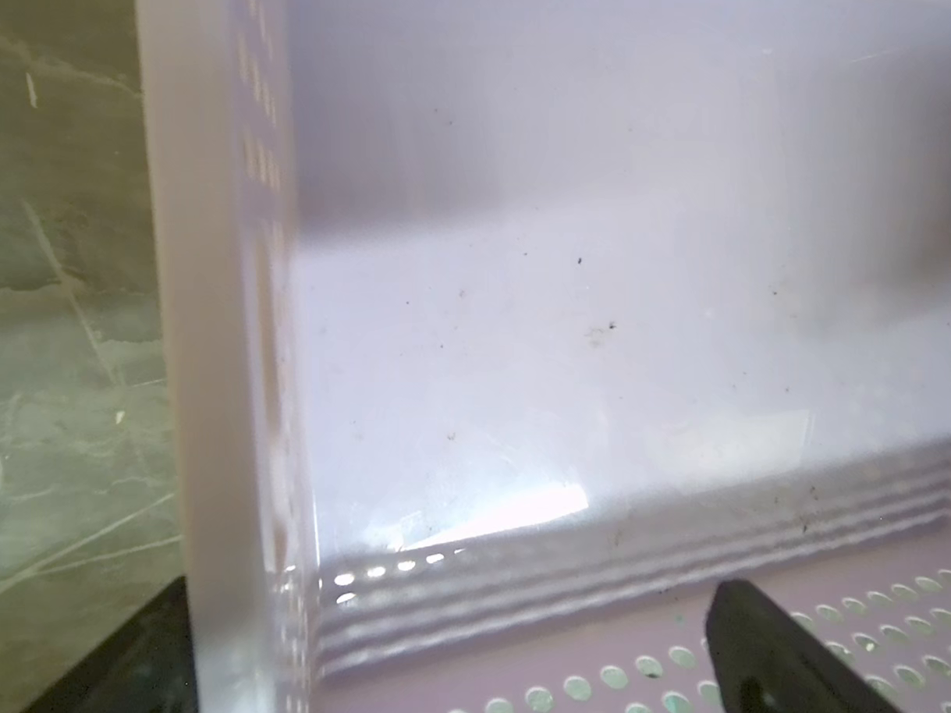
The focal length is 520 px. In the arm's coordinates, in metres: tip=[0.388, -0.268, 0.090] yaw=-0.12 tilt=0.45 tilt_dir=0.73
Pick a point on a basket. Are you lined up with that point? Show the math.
Basket: pixel (675, 184)
Where the gripper would land: (378, 442)
Gap right in the picture ≈ 0.110 m
Gap up in the picture ≈ 0.080 m
Picture right, in the arm's axes = (cos(yaw), sin(yaw)) = (cos(-0.12), sin(-0.12)) = (0.993, -0.120)
Picture up, in the arm's axes = (-sin(yaw), cos(yaw)) = (0.120, 0.993)
Move = gap right × picture right + gap up × picture up = 0.110 × (0.993, -0.120) + 0.080 × (0.120, 0.993) = (0.119, 0.066) m
Goal = tip + move = (0.388, -0.268) + (0.119, 0.066) = (0.507, -0.202) m
Length of the move = √(0.119² + 0.066²) = 0.136 m
Lined up (within 0.02 m)? 0.136 ≥ 0.02, so no
